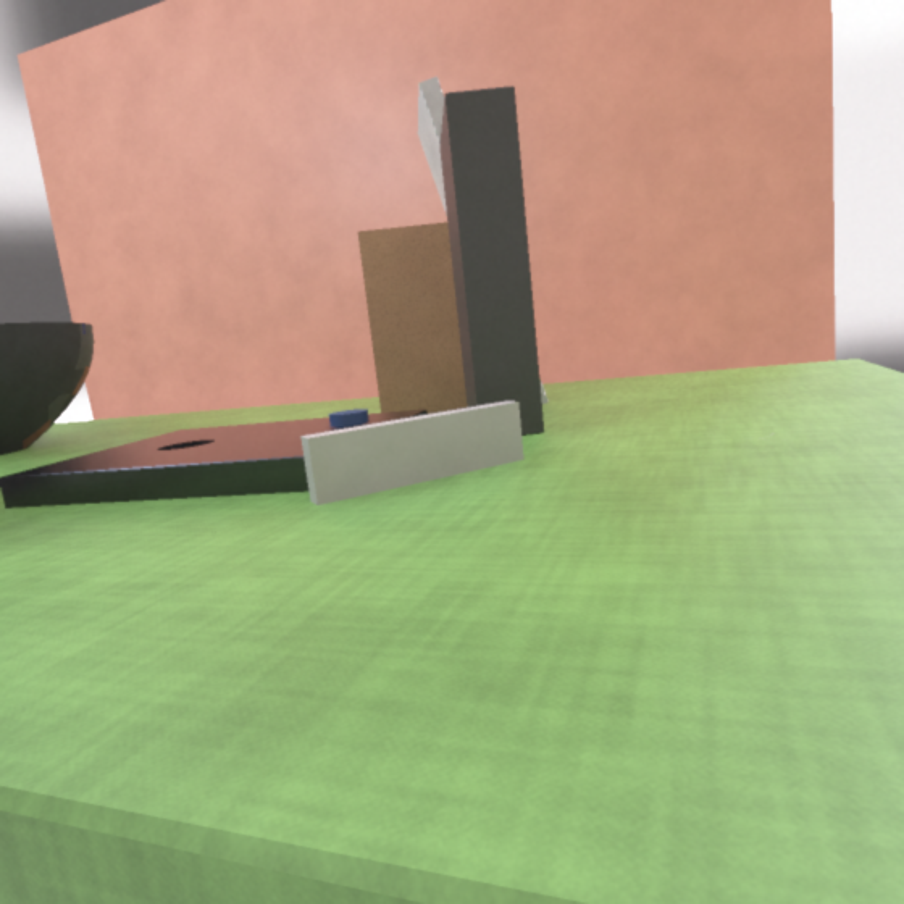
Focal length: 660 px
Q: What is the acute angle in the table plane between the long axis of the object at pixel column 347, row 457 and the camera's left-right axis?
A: 28 degrees
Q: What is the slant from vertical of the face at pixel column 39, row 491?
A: 0 degrees
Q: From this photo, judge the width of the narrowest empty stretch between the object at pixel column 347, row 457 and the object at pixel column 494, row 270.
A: 0.054 metres
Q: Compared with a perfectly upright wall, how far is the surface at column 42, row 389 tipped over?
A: 34 degrees
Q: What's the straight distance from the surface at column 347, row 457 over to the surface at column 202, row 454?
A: 0.093 metres
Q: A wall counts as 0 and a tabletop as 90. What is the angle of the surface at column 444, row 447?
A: 0 degrees
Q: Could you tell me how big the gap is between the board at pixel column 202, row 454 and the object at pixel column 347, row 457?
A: 0.008 metres
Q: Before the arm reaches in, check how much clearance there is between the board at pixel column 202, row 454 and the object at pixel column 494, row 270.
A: 0.026 metres
